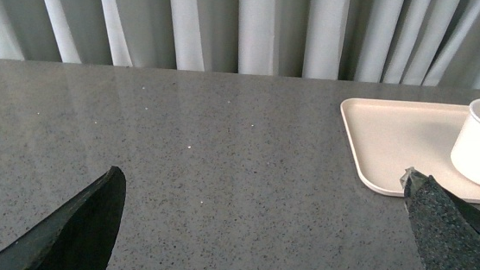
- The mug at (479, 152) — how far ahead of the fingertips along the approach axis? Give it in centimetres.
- 23.7 cm
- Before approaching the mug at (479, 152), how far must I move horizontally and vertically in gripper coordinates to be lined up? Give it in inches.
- 11.0 in right / 6.8 in down
